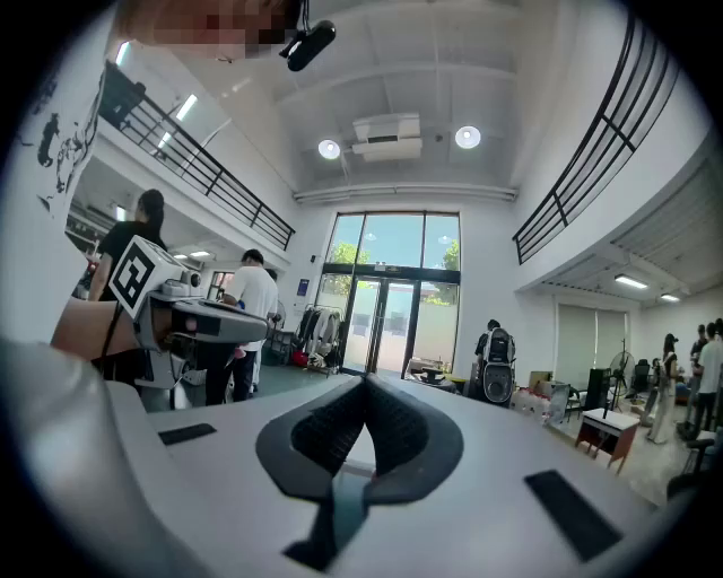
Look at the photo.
<question>From the camera's point of view, which is nearer: the surface at <279, 208> or the surface at <397, 334>?</question>
<answer>The surface at <397, 334>, I think.</answer>
<question>Tell me how much more distant the surface at <467, 250> is than the surface at <217, 215>.</question>
<answer>Looks like 106 centimeters.</answer>
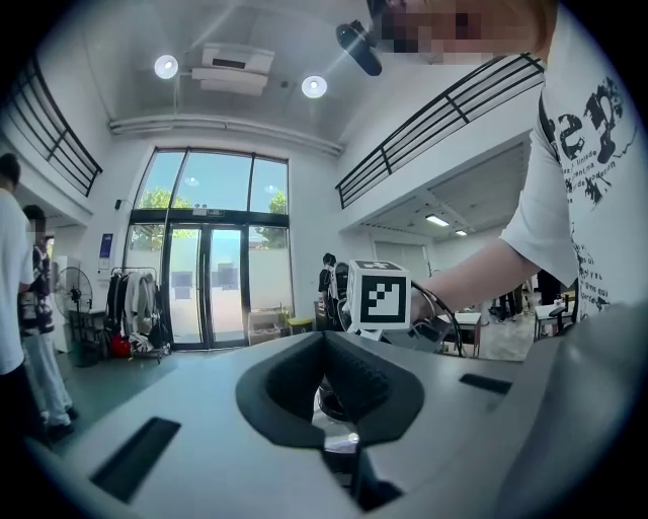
<question>From the camera's point of view, which is nearer: the surface at <362, 151> or the surface at <218, 311>?</question>
<answer>The surface at <218, 311>, I think.</answer>
<question>Tell me how much more distant the surface at <326, 220> is than the surface at <425, 195>.</question>
<answer>Looks like 153 centimeters.</answer>
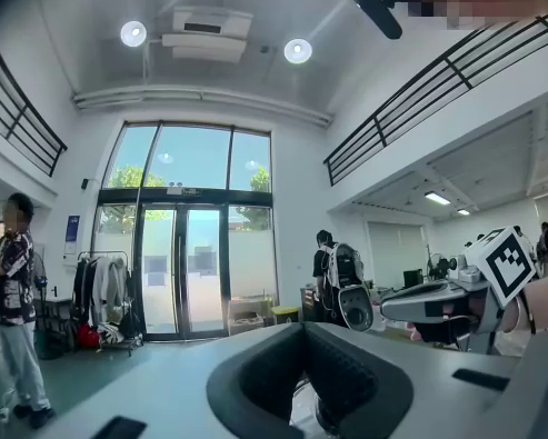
<question>From the camera's point of view, which is nearer: the surface at <381, 227> or the surface at <377, 153>?</question>
<answer>The surface at <377, 153>, I think.</answer>
